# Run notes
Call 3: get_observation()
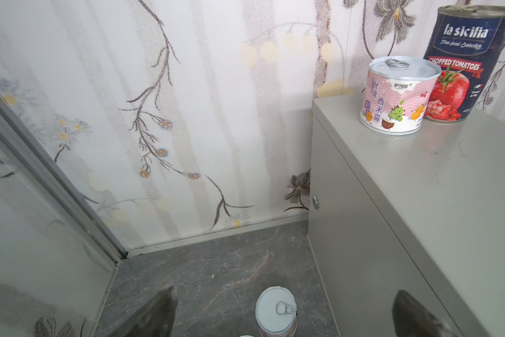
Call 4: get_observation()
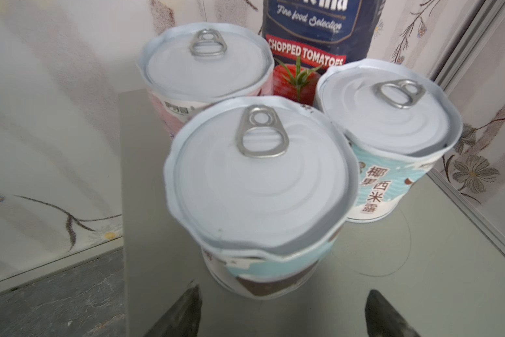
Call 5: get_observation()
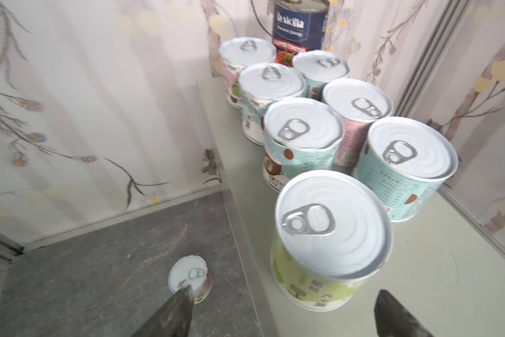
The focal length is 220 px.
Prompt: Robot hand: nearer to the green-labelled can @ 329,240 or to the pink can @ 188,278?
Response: the green-labelled can

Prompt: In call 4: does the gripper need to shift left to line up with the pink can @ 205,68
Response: yes

